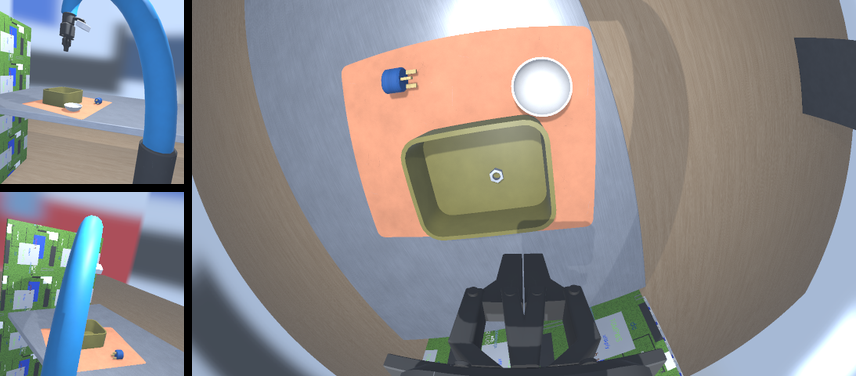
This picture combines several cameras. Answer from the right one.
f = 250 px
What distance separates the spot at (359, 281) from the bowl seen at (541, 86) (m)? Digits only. 0.605
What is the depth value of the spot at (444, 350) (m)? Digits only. 0.649
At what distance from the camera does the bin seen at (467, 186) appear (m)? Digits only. 0.394
